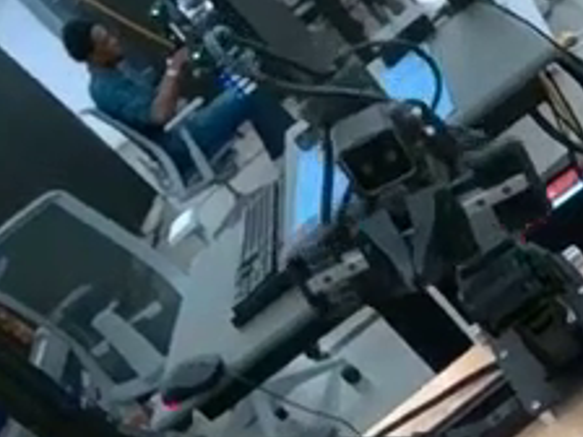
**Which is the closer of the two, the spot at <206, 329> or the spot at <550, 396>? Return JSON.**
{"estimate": "spot at <550, 396>"}

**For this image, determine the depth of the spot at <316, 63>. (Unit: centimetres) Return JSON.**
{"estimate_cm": 115.6}

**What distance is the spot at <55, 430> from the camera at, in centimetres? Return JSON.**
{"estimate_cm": 76.5}

